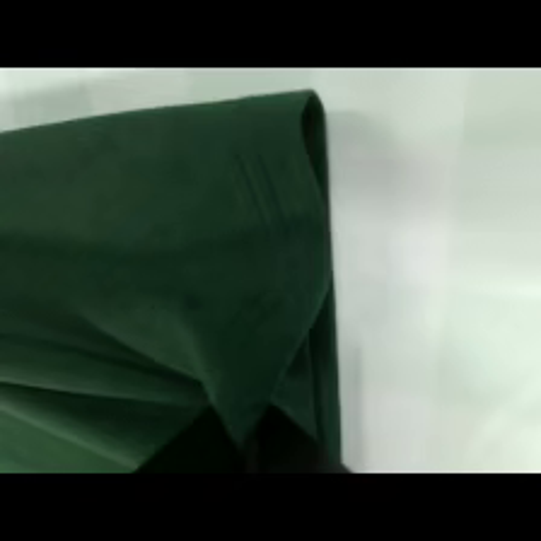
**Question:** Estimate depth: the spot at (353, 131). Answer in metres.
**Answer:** 0.156m

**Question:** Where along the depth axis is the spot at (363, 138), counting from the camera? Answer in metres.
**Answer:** 0.156m

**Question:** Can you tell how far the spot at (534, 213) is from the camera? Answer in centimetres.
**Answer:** 14.4cm

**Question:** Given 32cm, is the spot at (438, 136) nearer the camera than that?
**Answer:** yes

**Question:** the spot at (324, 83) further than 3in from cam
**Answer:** yes

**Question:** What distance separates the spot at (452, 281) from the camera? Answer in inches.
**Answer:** 6.4in

